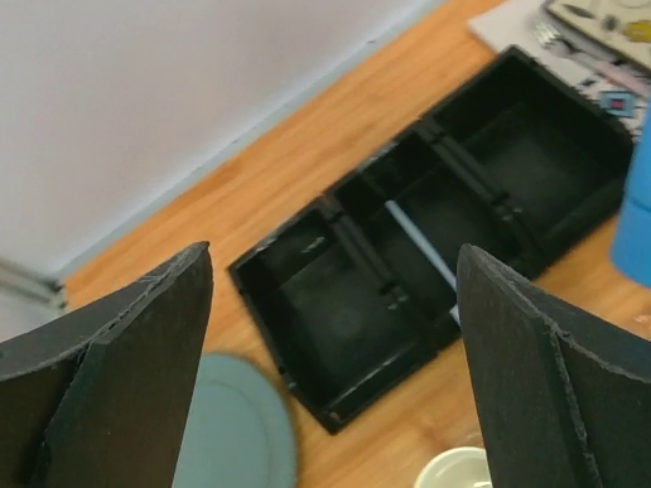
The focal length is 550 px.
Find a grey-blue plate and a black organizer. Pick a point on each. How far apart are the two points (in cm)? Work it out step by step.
Grey-blue plate: at (236, 450), depth ~ 52.3 cm
Black organizer: at (534, 184), depth ~ 54.2 cm
Offset across the image ~ 39.0 cm
Depth offset = 54.2 - 52.3 = 1.9 cm
Straight-line distance = sqrt(offset across the image**2 + depth offset**2) = sqrt(39.0**2 + 1.9**2) = 39.0 cm
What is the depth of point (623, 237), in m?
0.161
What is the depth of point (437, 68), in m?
0.658
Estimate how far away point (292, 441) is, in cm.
49.8
